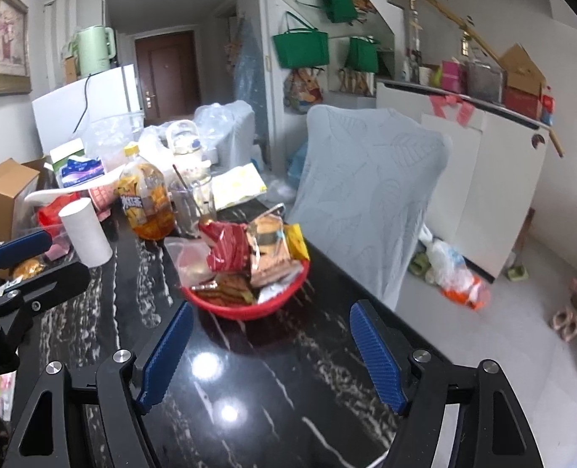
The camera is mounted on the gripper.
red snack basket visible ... yes
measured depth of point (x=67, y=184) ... 52.2 centimetres
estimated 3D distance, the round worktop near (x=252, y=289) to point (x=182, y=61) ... round worktop not visible
